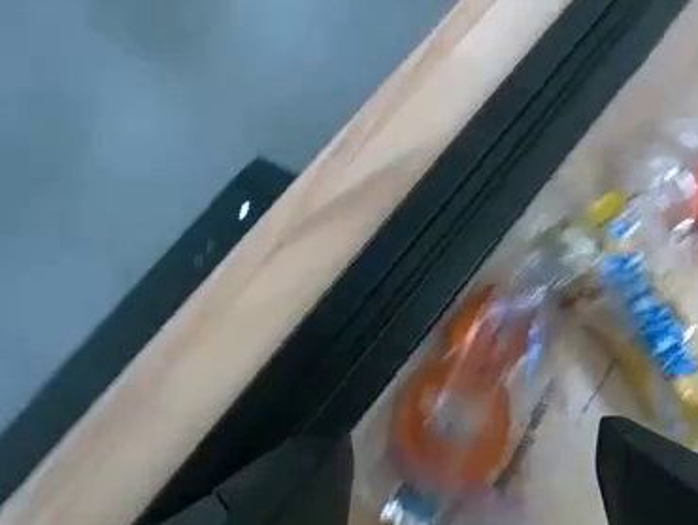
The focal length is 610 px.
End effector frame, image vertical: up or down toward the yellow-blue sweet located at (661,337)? up
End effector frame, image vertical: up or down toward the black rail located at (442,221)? up
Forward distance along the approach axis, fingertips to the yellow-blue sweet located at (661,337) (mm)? 17
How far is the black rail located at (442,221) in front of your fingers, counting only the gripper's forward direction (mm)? 31
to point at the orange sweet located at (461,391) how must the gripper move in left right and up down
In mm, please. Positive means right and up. -3, +2
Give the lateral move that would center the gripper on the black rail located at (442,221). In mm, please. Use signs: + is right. -7
